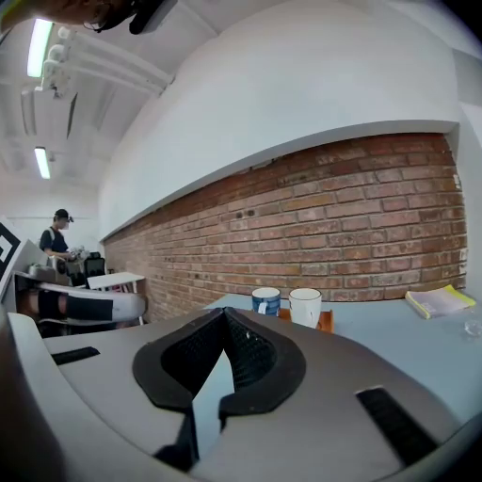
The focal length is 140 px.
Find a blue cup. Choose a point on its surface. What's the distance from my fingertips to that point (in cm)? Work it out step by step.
Where the fingertips would meet: at (212, 306), depth ≈ 10.7 cm
Blue cup: at (265, 301), depth ≈ 31.9 cm
Forward = object depth - fingertip depth = 31.9 - 10.7 = 21.2 cm
Right of the fingertips ≈ 11.4 cm
Down from the fingertips ≈ 9.8 cm
Distance = √(forward² + right² + down²) = √(21.2² + 11.4² + 9.8²) = 26.0 cm
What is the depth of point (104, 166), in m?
2.67
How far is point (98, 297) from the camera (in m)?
0.10
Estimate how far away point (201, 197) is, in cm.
91.5
